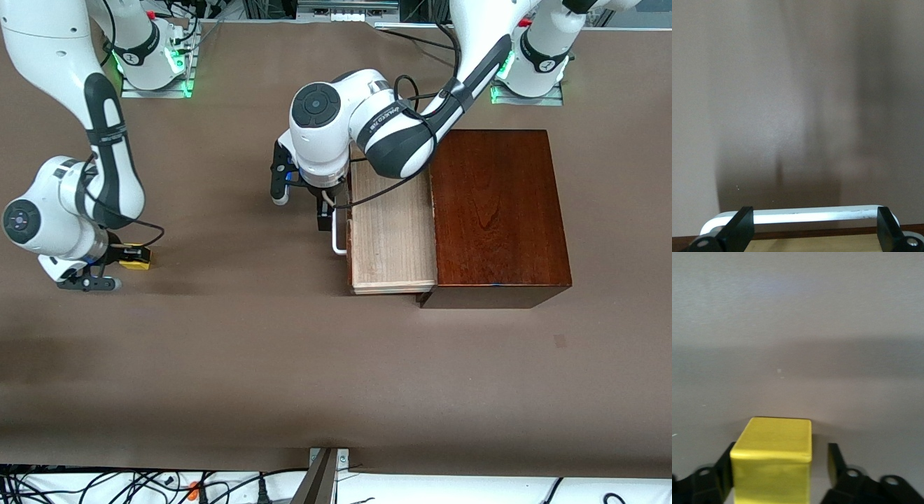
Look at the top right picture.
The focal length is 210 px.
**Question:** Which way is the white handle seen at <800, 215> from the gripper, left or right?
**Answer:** Going by the photo, left.

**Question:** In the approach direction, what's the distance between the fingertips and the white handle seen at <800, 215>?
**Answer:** Approximately 0.9cm.

